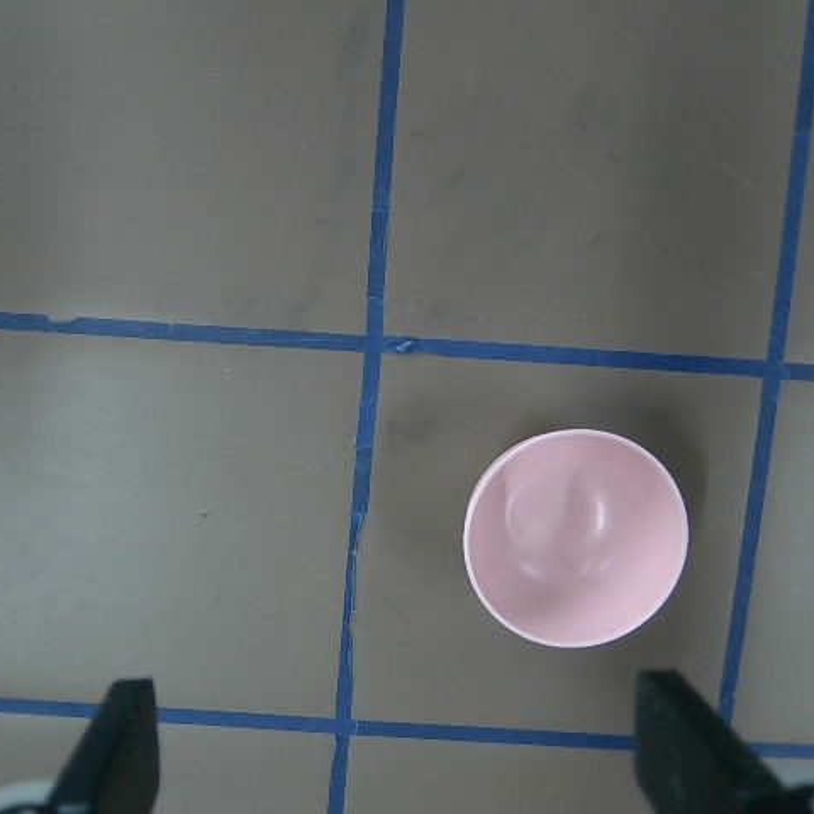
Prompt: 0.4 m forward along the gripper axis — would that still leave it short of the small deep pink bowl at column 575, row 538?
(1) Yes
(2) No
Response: (2) No

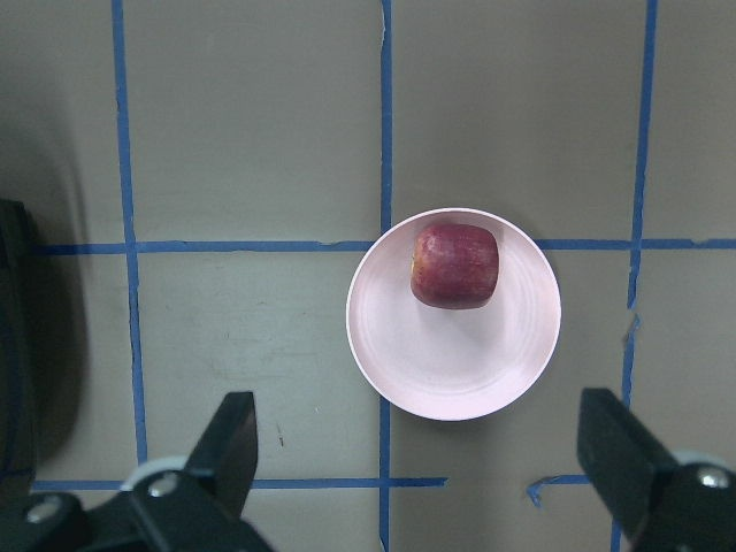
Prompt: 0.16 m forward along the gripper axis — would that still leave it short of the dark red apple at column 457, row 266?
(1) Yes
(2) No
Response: (1) Yes

